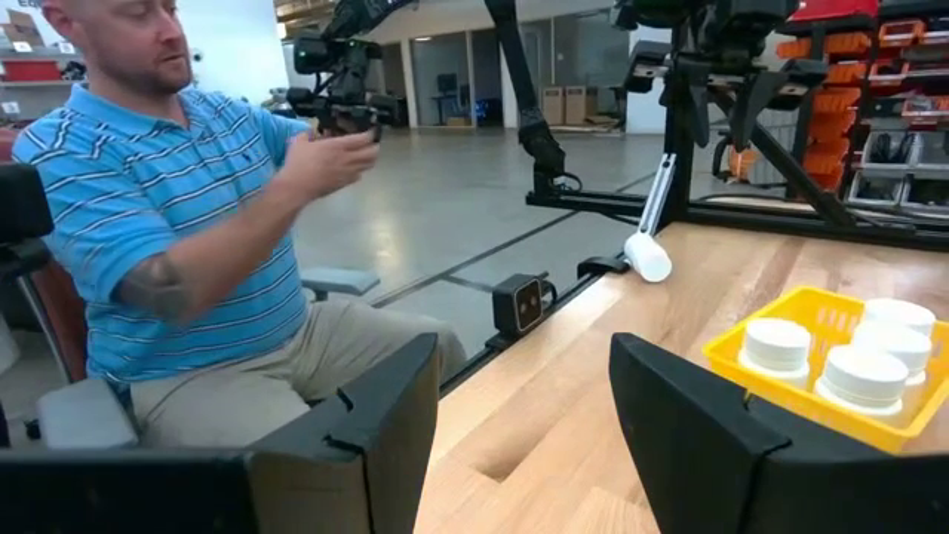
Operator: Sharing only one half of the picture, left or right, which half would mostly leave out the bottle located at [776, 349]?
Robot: Left.
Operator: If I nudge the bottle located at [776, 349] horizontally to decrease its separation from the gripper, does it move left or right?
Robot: Left.
